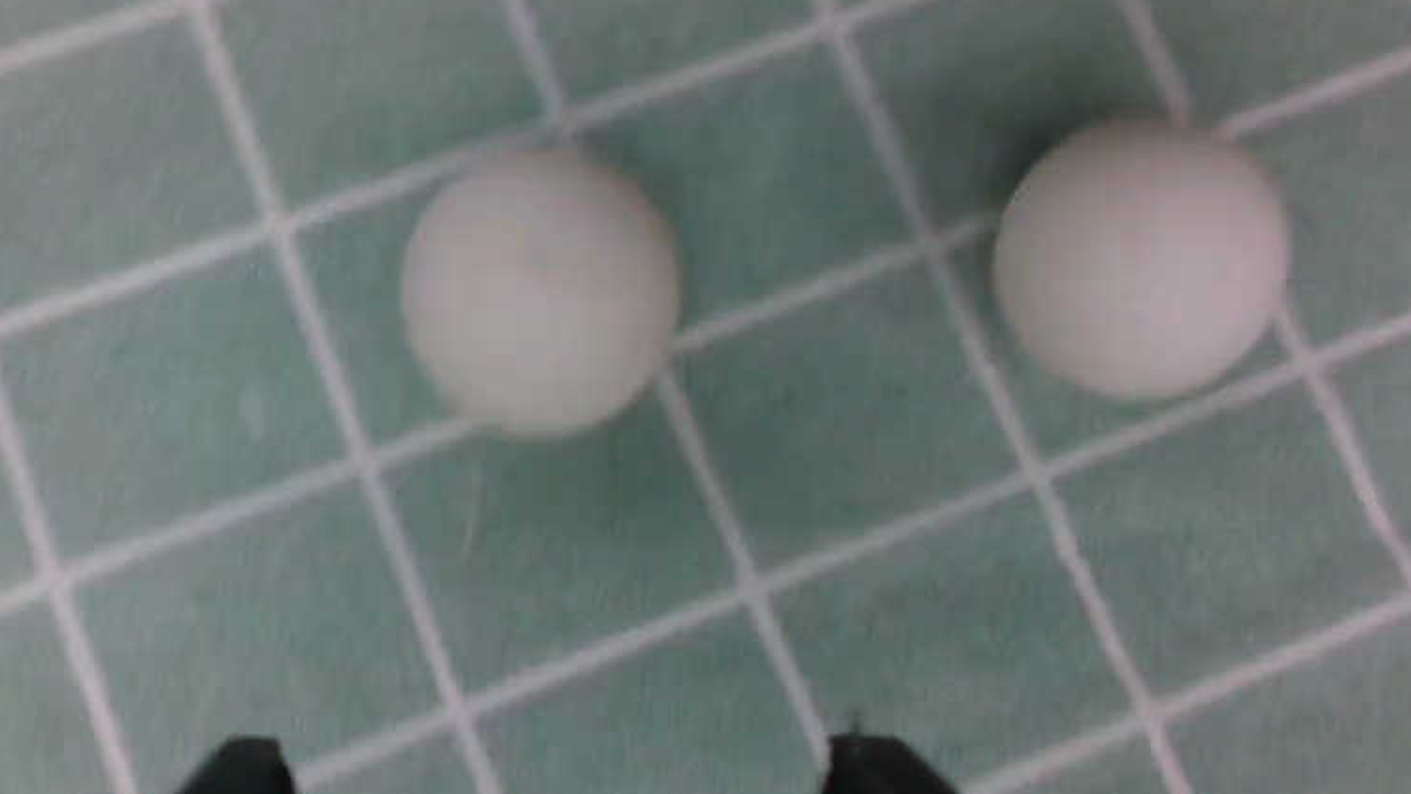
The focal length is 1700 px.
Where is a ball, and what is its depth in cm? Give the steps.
Location: (1142, 242)
Edges: (1015, 194), (1268, 321)
Size in the image = √((1268 - 1015)² + (321 - 194)²) = 283 px
Actual size ≈ 4.0 cm
Depth = focal length × actual size / size in the image = 1700 × 4.0 / 283 = 24.0 cm
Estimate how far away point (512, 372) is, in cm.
23.8
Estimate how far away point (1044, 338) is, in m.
0.256
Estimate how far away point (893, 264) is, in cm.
28.1
